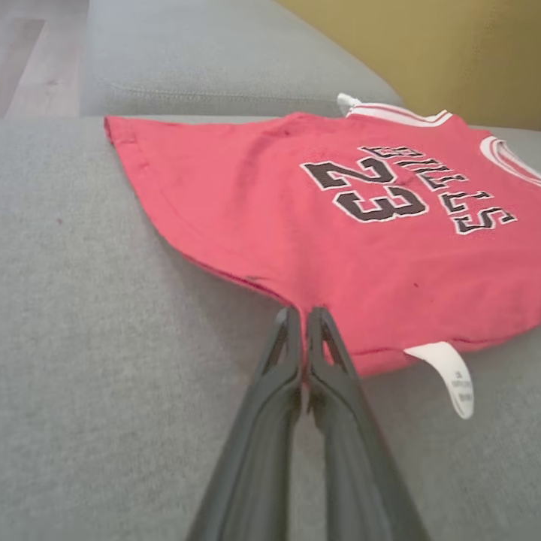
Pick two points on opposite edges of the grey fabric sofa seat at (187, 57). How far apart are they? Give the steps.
Real size ≈ 51.6 cm
Opposite edges: (84, 57), (353, 57)
Size in the image = 353 − 84 = 269 px
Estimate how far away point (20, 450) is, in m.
0.142
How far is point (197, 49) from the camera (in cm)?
59.4
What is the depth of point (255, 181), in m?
0.268
